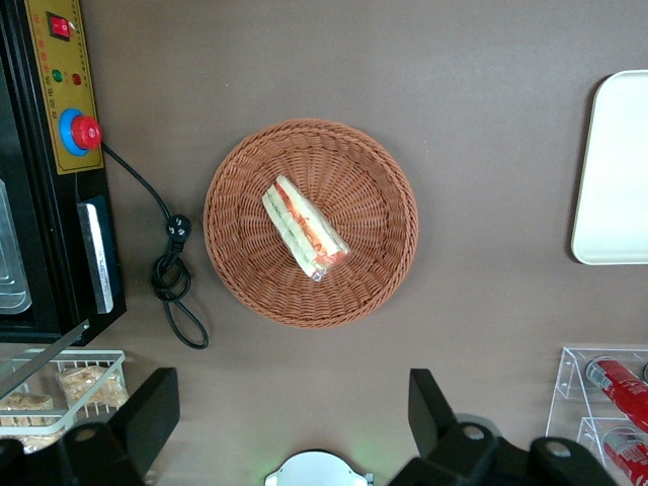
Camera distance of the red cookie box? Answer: I can't spot any red cookie box.
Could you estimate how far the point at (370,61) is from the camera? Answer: The depth is 52.3cm.
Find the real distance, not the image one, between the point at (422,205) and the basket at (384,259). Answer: Roughly 9.8cm.
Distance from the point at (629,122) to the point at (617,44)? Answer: Roughly 10.2cm.
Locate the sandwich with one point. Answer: (304,228)
